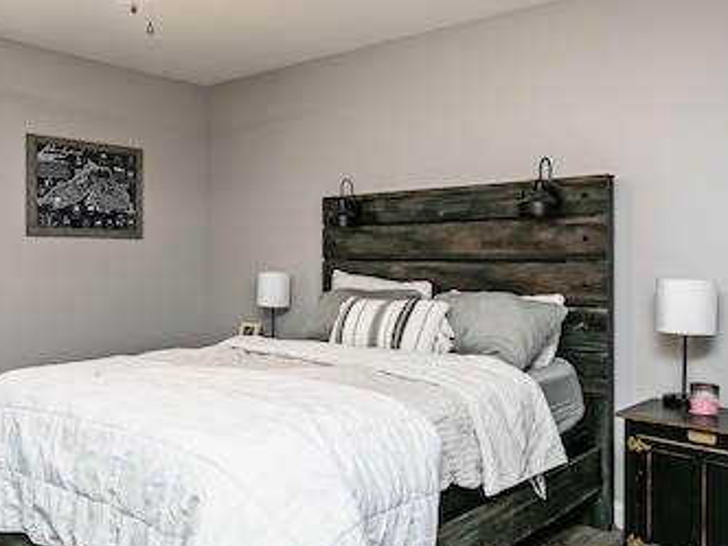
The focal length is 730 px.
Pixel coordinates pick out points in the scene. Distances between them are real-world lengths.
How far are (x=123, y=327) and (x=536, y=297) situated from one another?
9.29 feet

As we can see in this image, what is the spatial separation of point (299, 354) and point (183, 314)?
7.26ft

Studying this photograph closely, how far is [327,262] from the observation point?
189 inches

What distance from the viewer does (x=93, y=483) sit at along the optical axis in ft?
7.21

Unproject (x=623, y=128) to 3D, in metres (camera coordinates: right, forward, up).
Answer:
(1.26, 3.67, 0.72)

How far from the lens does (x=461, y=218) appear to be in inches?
163

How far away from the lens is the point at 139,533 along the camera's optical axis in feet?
6.67

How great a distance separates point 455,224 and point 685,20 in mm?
1505

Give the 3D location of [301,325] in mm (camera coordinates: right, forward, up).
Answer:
(-439, 5051, -352)

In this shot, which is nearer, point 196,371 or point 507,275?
point 196,371

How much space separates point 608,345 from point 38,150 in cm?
351

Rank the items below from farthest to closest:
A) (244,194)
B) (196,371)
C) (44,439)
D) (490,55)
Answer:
(244,194), (490,55), (196,371), (44,439)

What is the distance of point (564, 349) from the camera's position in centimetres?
377

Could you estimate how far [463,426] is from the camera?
2.73m

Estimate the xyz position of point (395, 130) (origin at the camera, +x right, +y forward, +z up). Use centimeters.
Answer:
(19, 451, 89)

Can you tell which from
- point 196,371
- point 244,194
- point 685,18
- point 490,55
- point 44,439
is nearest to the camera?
point 44,439

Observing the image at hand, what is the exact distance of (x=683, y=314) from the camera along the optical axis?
10.5ft

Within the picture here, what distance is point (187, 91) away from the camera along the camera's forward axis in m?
5.45

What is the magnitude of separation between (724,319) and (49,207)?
3.83m

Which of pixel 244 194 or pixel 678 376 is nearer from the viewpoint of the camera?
pixel 678 376

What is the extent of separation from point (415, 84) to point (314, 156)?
90cm

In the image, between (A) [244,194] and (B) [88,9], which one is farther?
(A) [244,194]

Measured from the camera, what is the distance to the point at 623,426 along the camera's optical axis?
136 inches
